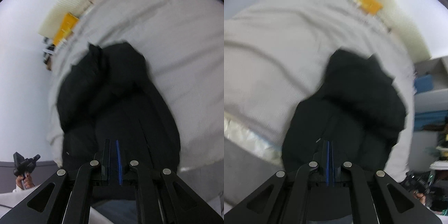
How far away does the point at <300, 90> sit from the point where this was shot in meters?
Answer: 0.338m
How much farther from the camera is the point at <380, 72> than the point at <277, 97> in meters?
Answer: 0.082m
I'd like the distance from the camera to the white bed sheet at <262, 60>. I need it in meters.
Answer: 0.250m
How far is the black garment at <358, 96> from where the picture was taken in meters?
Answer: 0.354m
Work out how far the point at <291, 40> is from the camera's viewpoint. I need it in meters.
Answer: 0.319m
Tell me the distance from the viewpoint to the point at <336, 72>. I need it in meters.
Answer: 0.344m
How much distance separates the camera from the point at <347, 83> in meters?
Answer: 0.337m
